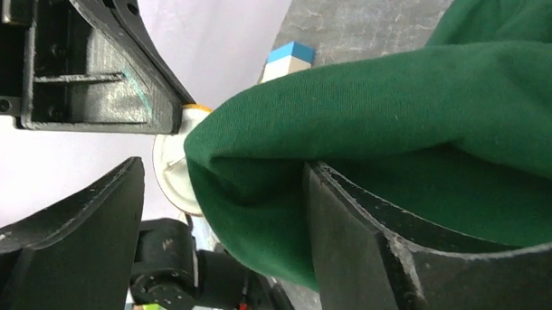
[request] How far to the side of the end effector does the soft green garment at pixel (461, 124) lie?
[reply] right 7.4 cm
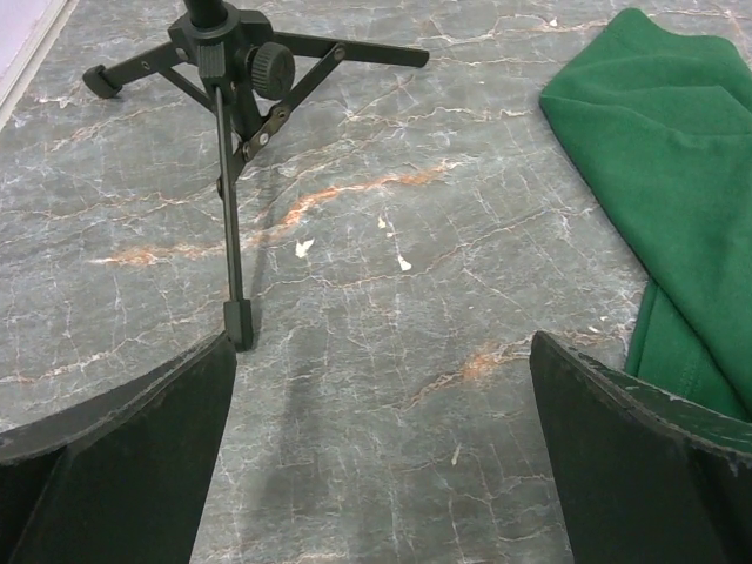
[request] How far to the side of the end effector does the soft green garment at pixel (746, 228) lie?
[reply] right 14.9 cm
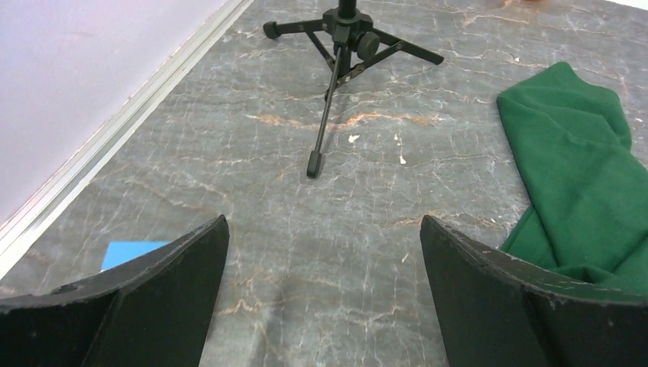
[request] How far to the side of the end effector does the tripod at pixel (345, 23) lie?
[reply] right 1.5 cm
